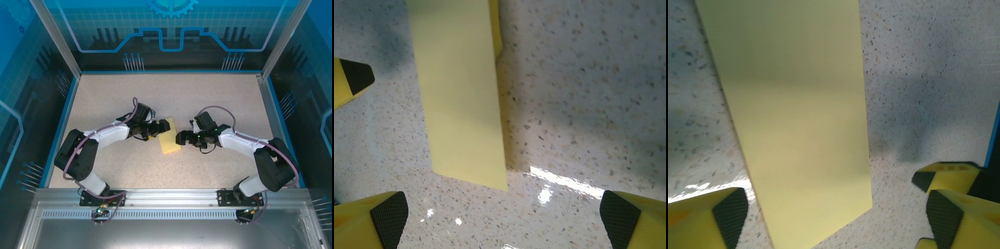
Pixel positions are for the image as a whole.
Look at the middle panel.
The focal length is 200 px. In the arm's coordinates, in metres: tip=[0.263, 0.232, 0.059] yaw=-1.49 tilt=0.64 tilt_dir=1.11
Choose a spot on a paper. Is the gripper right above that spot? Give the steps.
Paper: at (458, 88)
Where the gripper would land: (544, 168)
Error right in the picture ≈ -0.067 m
Error up in the picture ≈ 0.054 m
Picture right, in the arm's axes = (cos(yaw), sin(yaw)) = (cos(-1.49), sin(-1.49)) = (0.081, -0.997)
Picture up, in the arm's axes = (-sin(yaw), cos(yaw)) = (0.997, 0.081)
Move = error right × picture right + error up × picture up = -0.067 × (0.081, -0.997) + 0.054 × (0.997, 0.081) = (0.048, 0.071) m
Target = tip + move = (0.263, 0.232) + (0.048, 0.071) = (0.311, 0.303) m
Length of the move = √(0.048² + 0.071²) = 0.086 m
Lined up (within 0.02 m)? 0.086 ≥ 0.02, so no
